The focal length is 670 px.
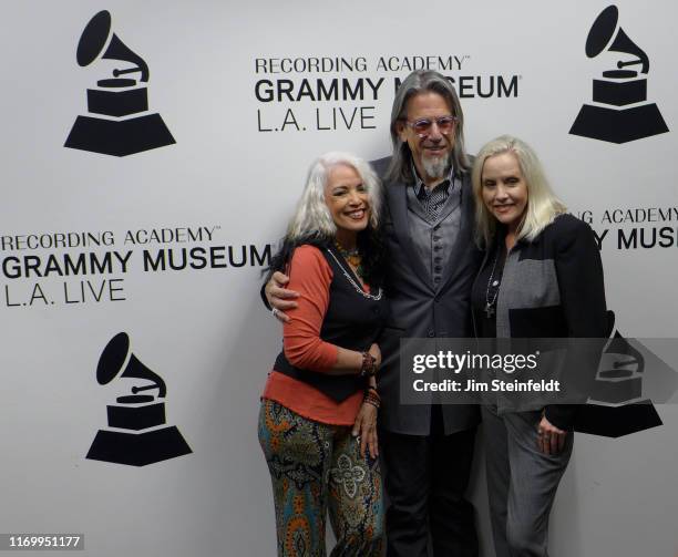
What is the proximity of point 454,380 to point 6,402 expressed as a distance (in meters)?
1.48

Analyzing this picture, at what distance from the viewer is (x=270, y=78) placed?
2.16m

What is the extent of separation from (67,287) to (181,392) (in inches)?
20.3

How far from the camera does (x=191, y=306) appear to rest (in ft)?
7.34

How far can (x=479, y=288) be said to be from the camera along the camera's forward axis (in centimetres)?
186

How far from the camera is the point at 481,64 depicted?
2.19 metres

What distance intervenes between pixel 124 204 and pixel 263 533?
1.24m

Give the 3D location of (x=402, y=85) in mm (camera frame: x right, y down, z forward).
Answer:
(190, -575, 1982)

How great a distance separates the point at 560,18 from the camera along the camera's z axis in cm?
218

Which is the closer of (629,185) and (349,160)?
(349,160)

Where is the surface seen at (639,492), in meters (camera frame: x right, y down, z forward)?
(1.09, 0.77, 2.40)

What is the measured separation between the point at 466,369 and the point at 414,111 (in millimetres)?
780

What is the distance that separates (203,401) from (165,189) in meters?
0.73

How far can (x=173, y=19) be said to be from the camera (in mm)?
2121

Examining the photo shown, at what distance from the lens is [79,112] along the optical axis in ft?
6.98

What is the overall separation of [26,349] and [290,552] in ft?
3.59

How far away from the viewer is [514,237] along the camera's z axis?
1.79 meters

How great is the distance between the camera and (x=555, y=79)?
86.7 inches

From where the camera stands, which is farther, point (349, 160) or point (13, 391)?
point (13, 391)

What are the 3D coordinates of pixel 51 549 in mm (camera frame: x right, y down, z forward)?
(-993, 937, 2297)
